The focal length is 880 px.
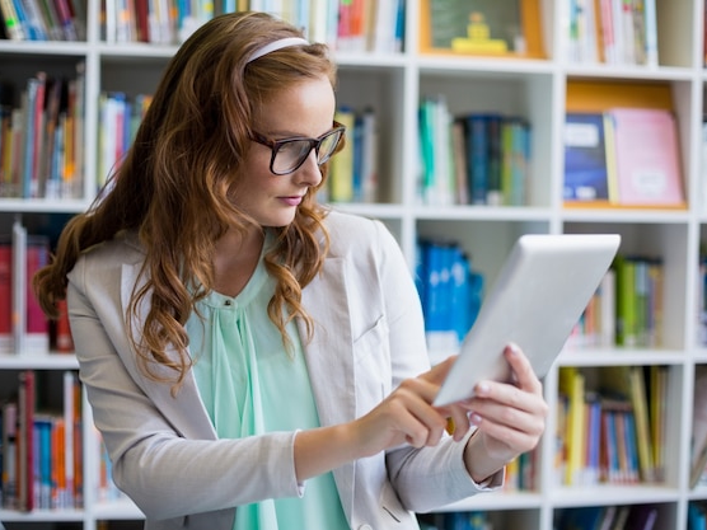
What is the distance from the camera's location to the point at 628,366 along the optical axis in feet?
9.08

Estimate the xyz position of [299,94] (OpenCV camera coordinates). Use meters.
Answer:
(-0.08, -0.25, 1.32)

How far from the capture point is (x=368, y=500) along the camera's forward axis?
1415 millimetres

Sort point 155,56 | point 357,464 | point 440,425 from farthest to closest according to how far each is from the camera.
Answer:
point 155,56 > point 357,464 > point 440,425

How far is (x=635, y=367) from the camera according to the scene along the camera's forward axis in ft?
9.01

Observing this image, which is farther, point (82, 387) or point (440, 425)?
point (82, 387)

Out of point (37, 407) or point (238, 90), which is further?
point (37, 407)

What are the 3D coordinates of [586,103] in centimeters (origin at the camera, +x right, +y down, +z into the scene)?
(72, -50, 271)

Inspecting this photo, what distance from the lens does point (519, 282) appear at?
99 centimetres

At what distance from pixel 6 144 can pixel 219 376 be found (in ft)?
4.33

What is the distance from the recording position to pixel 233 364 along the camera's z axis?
1.44 meters

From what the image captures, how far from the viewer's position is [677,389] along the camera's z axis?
269cm

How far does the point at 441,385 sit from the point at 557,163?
160cm

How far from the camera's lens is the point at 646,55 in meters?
2.62

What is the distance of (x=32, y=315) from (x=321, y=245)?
4.08 feet

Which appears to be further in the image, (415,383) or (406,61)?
(406,61)

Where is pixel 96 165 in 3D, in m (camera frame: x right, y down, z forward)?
(-0.69, -0.27, 2.40)

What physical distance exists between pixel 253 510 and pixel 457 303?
4.24 ft

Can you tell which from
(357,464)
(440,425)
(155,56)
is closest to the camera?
(440,425)

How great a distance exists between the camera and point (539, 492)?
8.60 feet

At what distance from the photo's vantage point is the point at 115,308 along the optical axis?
4.66 ft

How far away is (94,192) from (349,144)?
713 millimetres

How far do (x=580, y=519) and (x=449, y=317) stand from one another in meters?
0.84
